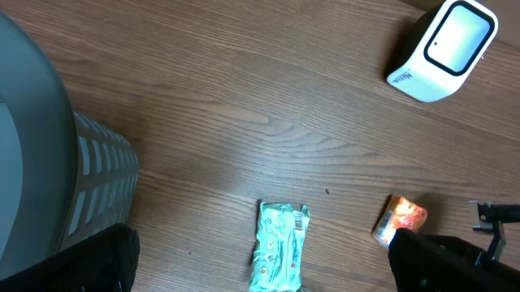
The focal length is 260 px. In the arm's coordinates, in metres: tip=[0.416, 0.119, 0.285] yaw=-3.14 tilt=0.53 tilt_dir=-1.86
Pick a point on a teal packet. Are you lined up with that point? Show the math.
Teal packet: pixel (282, 220)
Going straight down, the gripper lands at: (226, 179)
Error right in the picture ≈ 0.078 m
Error up in the picture ≈ -0.056 m
Picture right, in the arm's axes = (cos(yaw), sin(yaw)) = (cos(-3.14), sin(-3.14)) = (-1.000, -0.002)
Picture up, in the arm's axes = (-sin(yaw), cos(yaw)) = (0.002, -1.000)
Move = error right * picture right + error up * picture up = 0.078 * (-1.000, -0.002) + (-0.056) * (0.002, -1.000) = (-0.078, 0.056) m
New position = tip + move = (0.416, 0.119) + (-0.078, 0.056) = (0.338, 0.175) m
Length of the move = sqrt((-0.078)^2 + 0.056^2) = 0.096 m
Lined up (within 0.02 m)? 0.096 >= 0.02, so no
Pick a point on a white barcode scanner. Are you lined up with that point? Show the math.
White barcode scanner: pixel (453, 32)
Going straight down, the gripper lands at: (226, 179)
Error right in the picture ≈ 0.300 m
Error up in the picture ≈ 0.207 m
Picture right, in the arm's axes = (cos(yaw), sin(yaw)) = (cos(-3.14), sin(-3.14)) = (-1.000, -0.002)
Picture up, in the arm's axes = (-sin(yaw), cos(yaw)) = (0.002, -1.000)
Move = error right * picture right + error up * picture up = 0.300 * (-1.000, -0.002) + 0.207 * (0.002, -1.000) = (-0.300, -0.208) m
New position = tip + move = (0.416, 0.119) + (-0.300, -0.208) = (0.116, -0.089) m
Length of the move = sqrt((-0.300)^2 + (-0.208)^2) = 0.365 m
Lined up (within 0.02 m)? 0.365 >= 0.02, so no
